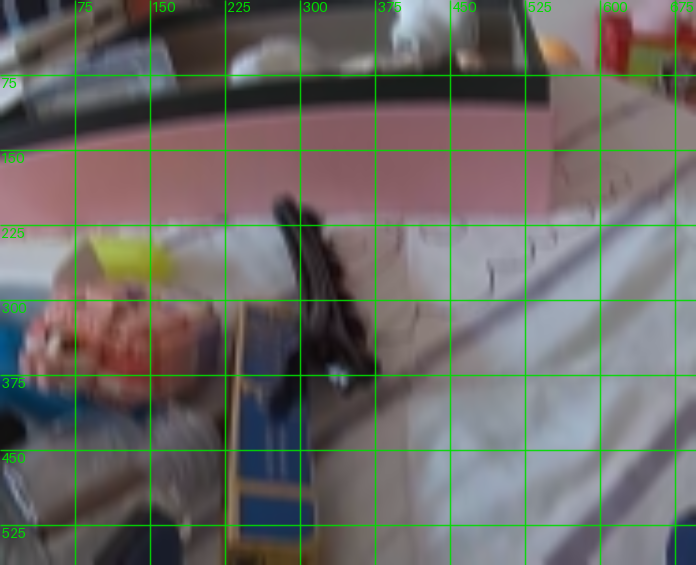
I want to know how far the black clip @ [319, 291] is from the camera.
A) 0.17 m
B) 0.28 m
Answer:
A) 0.17 m
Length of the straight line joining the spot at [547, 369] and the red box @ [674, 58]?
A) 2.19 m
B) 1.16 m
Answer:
B) 1.16 m
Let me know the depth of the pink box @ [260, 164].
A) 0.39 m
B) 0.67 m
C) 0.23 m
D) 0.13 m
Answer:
C) 0.23 m
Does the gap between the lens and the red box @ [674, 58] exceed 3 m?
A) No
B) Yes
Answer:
A) No
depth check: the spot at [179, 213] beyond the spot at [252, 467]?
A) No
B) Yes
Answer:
B) Yes
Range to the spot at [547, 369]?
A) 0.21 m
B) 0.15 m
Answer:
B) 0.15 m
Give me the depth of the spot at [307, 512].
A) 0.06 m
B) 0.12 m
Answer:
B) 0.12 m
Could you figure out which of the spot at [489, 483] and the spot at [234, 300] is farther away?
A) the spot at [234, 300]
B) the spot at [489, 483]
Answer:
A) the spot at [234, 300]
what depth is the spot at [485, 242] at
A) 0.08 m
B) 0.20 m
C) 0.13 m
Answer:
B) 0.20 m
